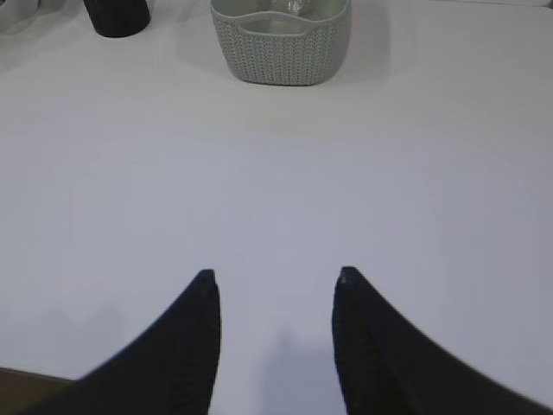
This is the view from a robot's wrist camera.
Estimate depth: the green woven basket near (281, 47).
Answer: 18.2in
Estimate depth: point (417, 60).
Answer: 20.7in
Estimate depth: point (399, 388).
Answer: 2.6in
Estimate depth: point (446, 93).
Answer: 19.1in
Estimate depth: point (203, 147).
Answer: 17.7in
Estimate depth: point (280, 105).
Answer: 19.1in
